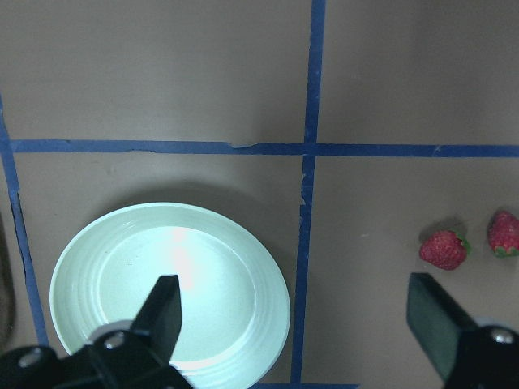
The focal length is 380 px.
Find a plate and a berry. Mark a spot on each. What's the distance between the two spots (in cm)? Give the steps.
Plate: at (109, 267), depth ≈ 31.7 cm
Berry: at (446, 250), depth ≈ 29.3 cm
Offset across the image ≈ 27.2 cm
Depth offset = 31.7 - 29.3 = 2.4 cm
Total distance = √(offset across the image² + depth offset²) = √(27.2² + 2.4²) = 27.3 cm
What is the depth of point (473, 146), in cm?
29.4
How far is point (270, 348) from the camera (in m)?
0.325
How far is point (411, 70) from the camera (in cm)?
27.6
